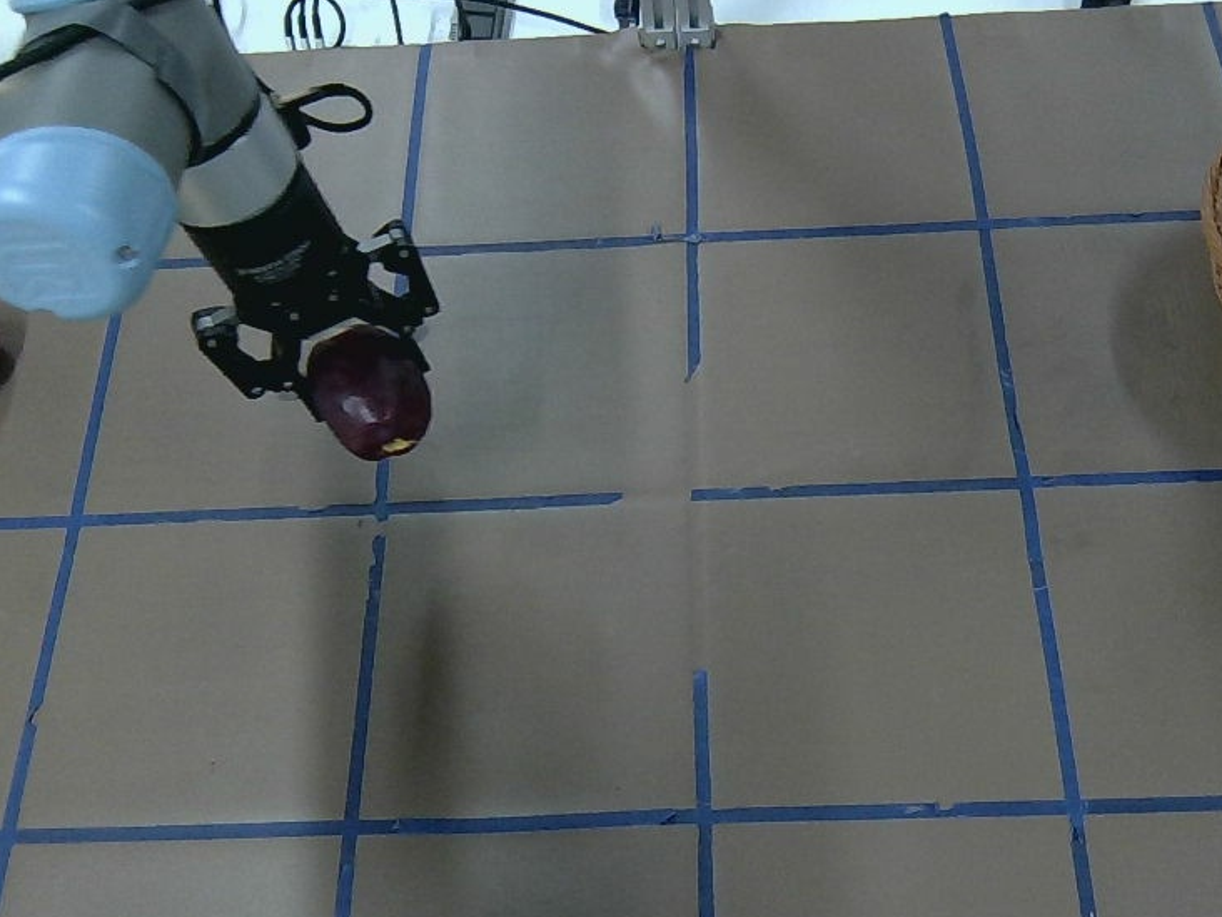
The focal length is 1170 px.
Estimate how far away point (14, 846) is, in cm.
80.1
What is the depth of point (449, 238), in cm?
99.5
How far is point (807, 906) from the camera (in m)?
0.758
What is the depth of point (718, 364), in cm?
93.0
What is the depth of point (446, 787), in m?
0.802
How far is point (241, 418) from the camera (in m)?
0.936
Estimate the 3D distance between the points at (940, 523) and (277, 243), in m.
0.499
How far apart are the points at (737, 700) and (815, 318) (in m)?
0.323
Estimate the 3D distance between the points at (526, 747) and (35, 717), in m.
0.358
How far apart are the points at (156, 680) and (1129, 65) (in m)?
0.956
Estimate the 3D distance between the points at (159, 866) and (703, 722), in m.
0.383
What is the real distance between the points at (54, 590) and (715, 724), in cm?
50.7
